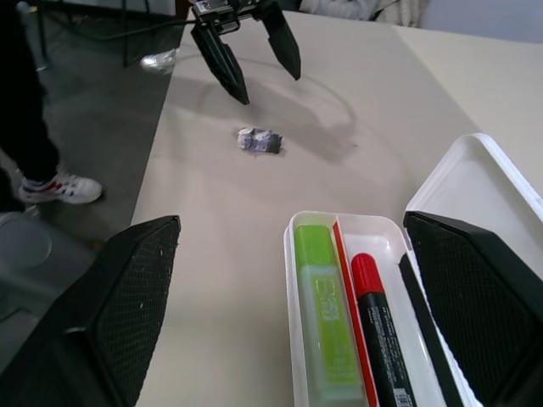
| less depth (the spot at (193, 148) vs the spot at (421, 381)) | The spot at (421, 381) |
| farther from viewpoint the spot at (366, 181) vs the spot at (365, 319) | The spot at (366, 181) |
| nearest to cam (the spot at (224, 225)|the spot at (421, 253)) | The spot at (421, 253) |
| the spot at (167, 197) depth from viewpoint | 26.5 centimeters |
